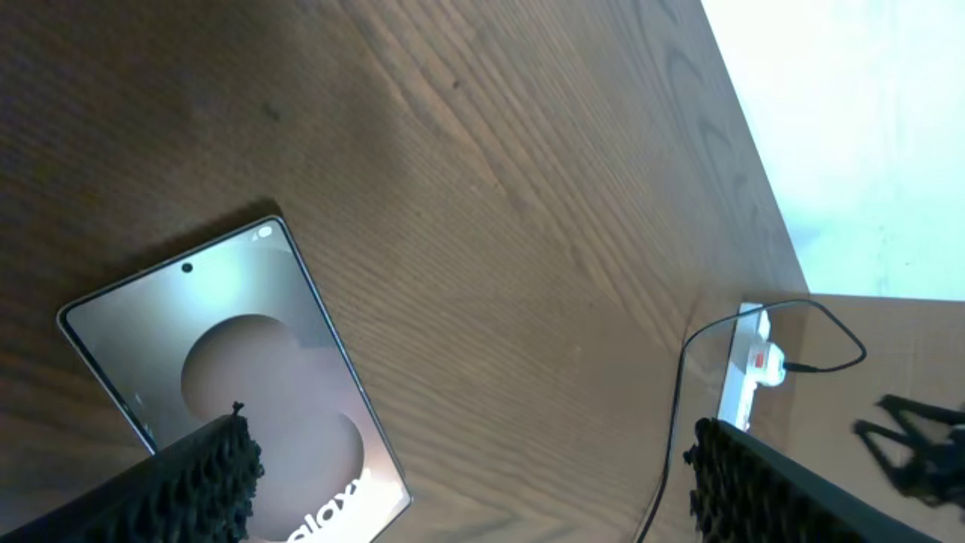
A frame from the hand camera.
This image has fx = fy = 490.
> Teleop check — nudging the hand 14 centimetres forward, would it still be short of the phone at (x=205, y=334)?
no
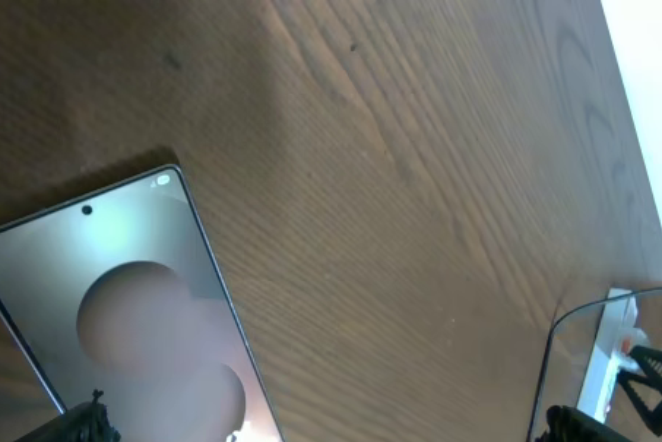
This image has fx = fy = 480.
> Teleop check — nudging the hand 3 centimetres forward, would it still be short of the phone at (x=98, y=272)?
yes
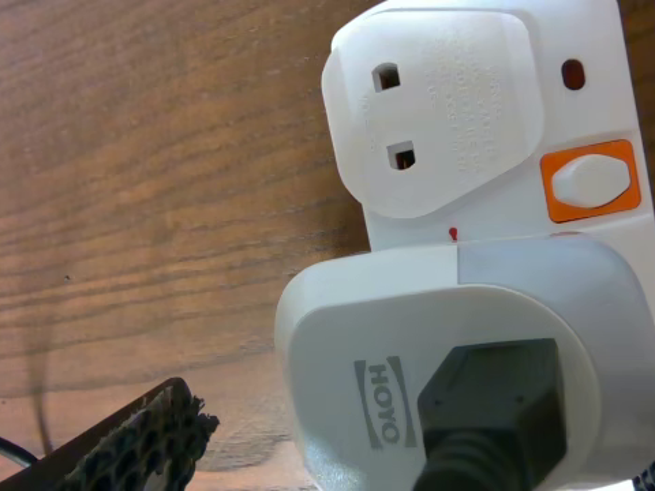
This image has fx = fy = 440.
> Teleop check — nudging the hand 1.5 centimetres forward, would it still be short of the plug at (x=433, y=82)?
yes
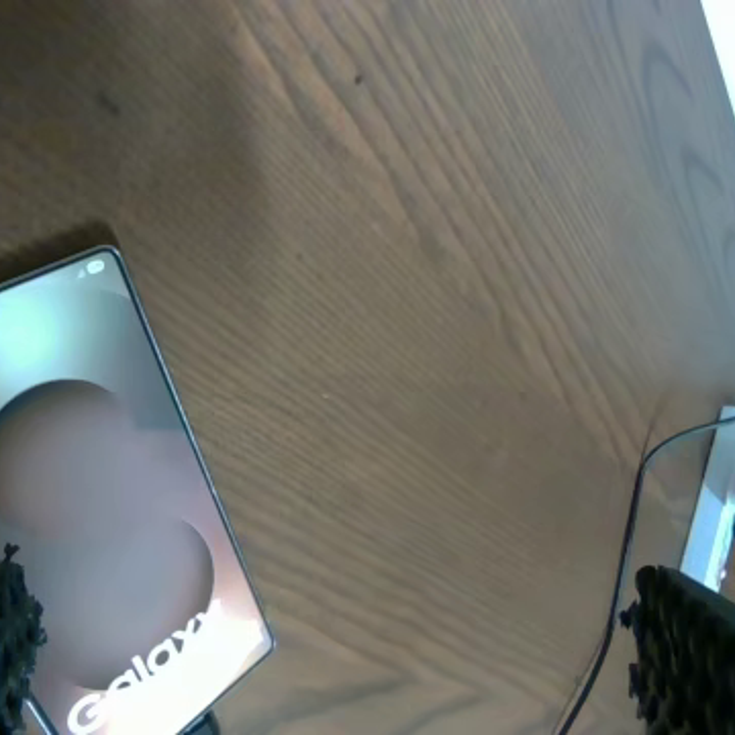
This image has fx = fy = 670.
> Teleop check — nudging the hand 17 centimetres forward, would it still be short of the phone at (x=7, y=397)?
no
